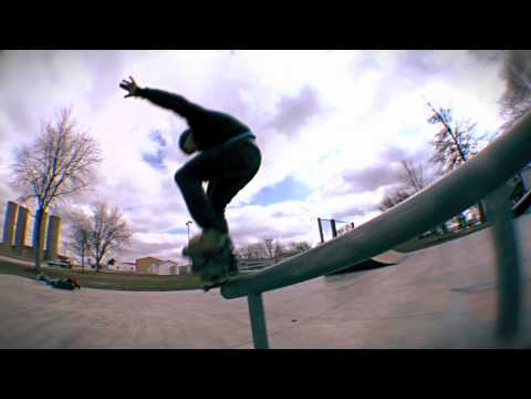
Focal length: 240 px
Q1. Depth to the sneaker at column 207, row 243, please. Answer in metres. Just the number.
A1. 1.68

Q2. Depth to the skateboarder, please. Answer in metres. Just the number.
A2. 1.72

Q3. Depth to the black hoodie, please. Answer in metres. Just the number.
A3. 1.81

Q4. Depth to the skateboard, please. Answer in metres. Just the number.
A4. 1.79

